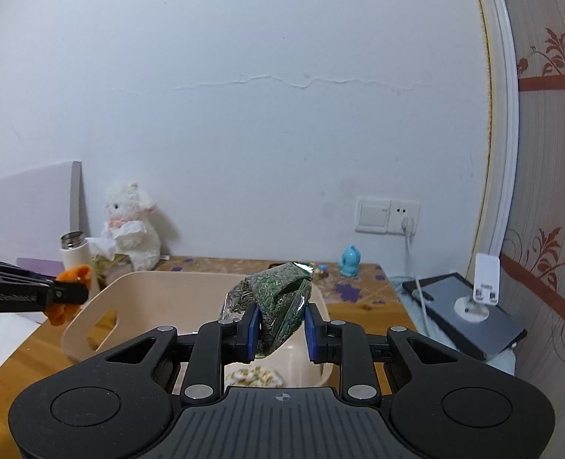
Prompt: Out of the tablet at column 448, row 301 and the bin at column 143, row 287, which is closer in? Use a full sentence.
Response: Comparing how far the tablet at column 448, row 301 and the bin at column 143, row 287 are from the camera, the nearer is the bin.

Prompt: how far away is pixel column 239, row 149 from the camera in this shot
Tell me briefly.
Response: The depth of pixel column 239, row 149 is 633 millimetres.

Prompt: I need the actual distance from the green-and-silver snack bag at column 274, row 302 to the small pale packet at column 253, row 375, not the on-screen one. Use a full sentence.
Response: The 3D distance between the green-and-silver snack bag at column 274, row 302 and the small pale packet at column 253, row 375 comes to 247 millimetres.

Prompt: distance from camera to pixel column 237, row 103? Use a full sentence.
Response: The z-distance from the camera to pixel column 237, row 103 is 599 millimetres.

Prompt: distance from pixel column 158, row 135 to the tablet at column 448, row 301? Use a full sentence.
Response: The distance from pixel column 158, row 135 to the tablet at column 448, row 301 is 824 millimetres.

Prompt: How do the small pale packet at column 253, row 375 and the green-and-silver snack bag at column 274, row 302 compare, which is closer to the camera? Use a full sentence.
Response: The nearer to the camera, of the small pale packet at column 253, row 375 and the green-and-silver snack bag at column 274, row 302, is the green-and-silver snack bag.

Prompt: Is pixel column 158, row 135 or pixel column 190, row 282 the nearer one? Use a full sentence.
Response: Looking at pixel column 158, row 135 and pixel column 190, row 282, what sits nearer the lens is pixel column 190, row 282.

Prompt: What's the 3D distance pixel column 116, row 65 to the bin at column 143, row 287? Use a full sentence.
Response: Pixel column 116, row 65 and the bin at column 143, row 287 sit about 615 millimetres from each other.

